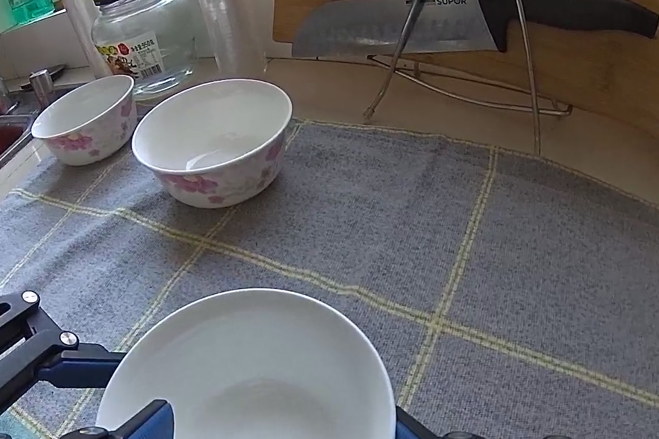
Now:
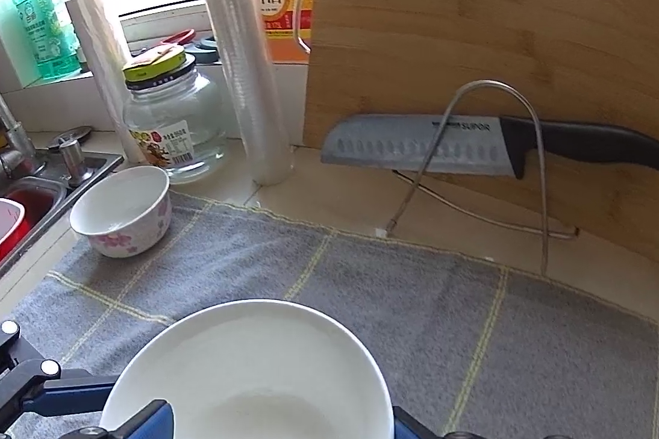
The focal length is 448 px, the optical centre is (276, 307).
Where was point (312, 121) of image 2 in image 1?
[283, 16]
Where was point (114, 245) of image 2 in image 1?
[75, 149]
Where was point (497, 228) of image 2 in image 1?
[484, 116]
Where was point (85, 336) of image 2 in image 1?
[41, 241]
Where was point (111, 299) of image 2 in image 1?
[71, 204]
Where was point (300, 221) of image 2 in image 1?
hidden
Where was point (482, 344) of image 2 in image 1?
[474, 218]
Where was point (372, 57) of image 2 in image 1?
out of view
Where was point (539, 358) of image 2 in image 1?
[541, 233]
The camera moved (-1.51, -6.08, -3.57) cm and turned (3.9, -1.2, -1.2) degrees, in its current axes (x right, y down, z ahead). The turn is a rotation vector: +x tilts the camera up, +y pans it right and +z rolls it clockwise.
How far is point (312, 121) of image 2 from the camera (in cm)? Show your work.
Match in image 1: (283, 16)
Lens distortion: too large to triangulate
Depth by eye ≈ 38.4 cm
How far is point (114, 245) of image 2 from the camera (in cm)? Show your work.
Match in image 1: (75, 149)
Lens distortion: too large to triangulate
Depth by eye ≈ 39.6 cm
